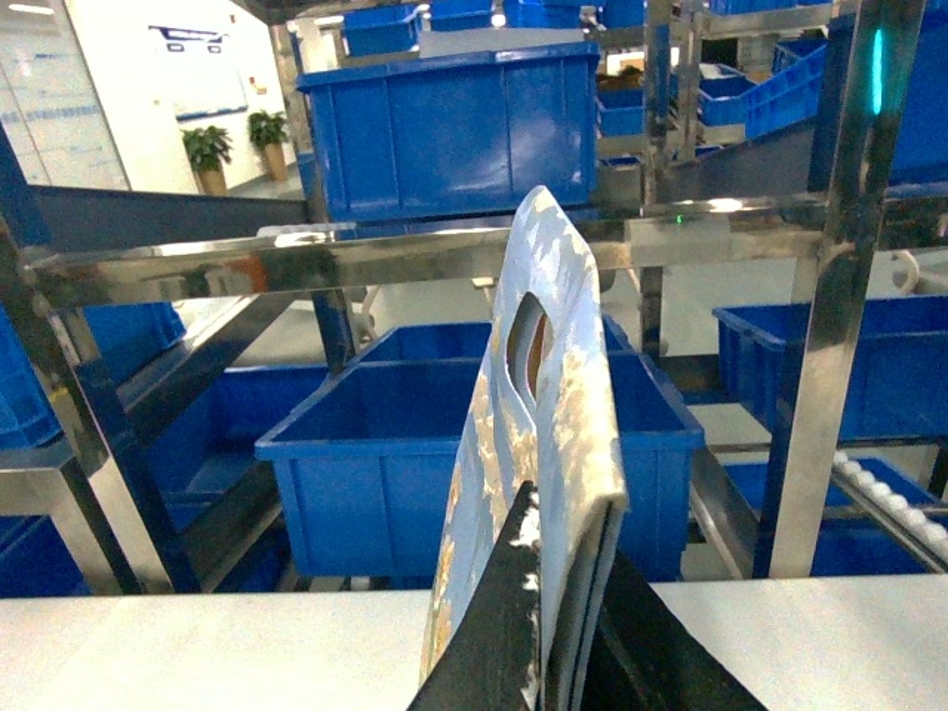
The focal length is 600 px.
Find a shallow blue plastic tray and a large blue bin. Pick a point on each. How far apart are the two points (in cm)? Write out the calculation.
Shallow blue plastic tray: pixel (896, 399), depth ≈ 90.7 cm
Large blue bin: pixel (459, 134), depth ≈ 68.3 cm
Offset across the image ≈ 73.0 cm
Depth offset = 90.7 − 68.3 = 22.4 cm
Total distance = √(offset across the image² + depth offset²) = √(73.0² + 22.4²) = 76.4 cm
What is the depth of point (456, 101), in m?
0.67
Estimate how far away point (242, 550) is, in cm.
79.0
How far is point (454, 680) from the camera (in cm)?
6.0
